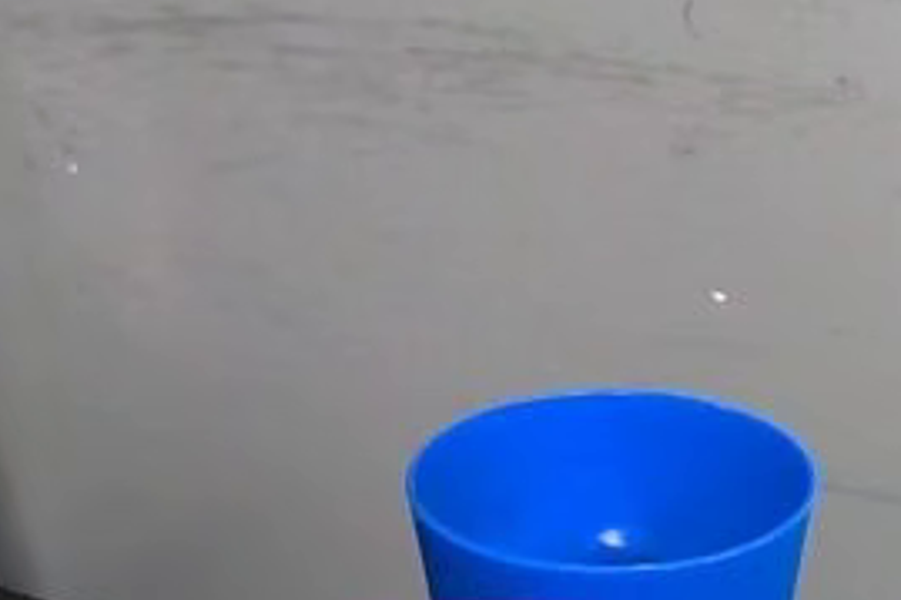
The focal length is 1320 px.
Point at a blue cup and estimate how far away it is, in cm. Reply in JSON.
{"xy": [634, 507], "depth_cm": 23.7}
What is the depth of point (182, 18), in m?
0.721
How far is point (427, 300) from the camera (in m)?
0.708
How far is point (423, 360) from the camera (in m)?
0.725
